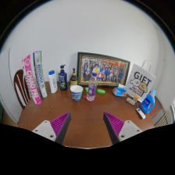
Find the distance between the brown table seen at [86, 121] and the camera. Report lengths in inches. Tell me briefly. Roughly 15.6 inches from the viewpoint.
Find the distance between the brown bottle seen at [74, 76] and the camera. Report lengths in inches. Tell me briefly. Roughly 23.1 inches from the viewpoint.
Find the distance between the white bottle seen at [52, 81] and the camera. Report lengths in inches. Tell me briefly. Roughly 20.5 inches from the viewpoint.
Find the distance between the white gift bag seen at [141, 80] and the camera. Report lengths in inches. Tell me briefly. Roughly 20.9 inches from the viewpoint.
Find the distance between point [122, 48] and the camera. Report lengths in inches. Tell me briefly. Roughly 24.5 inches from the viewpoint.
